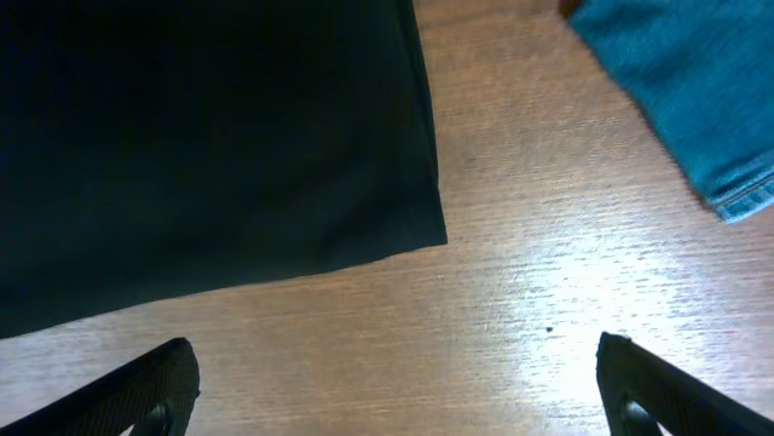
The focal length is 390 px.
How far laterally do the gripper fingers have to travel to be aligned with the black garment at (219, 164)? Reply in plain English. Relative to the jaws, the side-to-side position of the black garment is 2.9 in left.
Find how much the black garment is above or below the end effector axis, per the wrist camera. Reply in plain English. Viewed through the wrist-mounted camera, the black garment is displaced vertically from the gripper's boresight by 0.8 in up.
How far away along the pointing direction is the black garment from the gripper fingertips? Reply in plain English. Along the gripper's pointing direction, the black garment lies ahead of the fingertips by 3.7 in.
